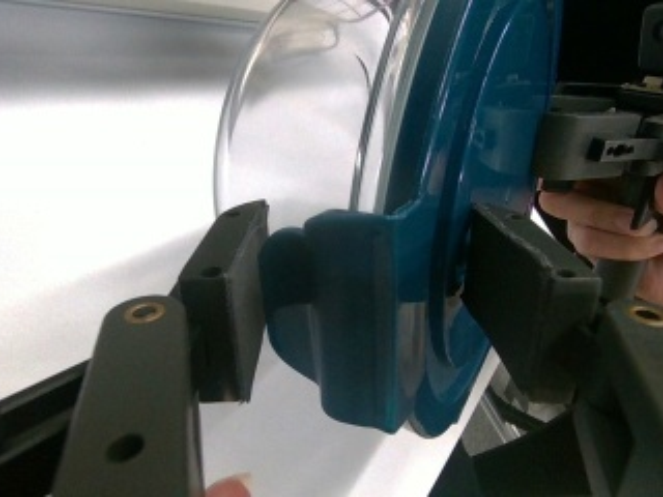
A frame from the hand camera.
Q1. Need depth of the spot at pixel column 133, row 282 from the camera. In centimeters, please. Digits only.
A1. 18.0

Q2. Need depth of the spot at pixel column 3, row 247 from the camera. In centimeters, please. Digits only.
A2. 15.5

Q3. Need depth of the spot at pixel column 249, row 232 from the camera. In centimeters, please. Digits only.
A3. 9.7

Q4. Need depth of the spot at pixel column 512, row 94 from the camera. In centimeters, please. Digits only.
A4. 12.7

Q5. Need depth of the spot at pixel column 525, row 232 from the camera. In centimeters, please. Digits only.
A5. 9.4

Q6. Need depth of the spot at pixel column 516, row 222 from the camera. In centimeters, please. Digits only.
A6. 9.9

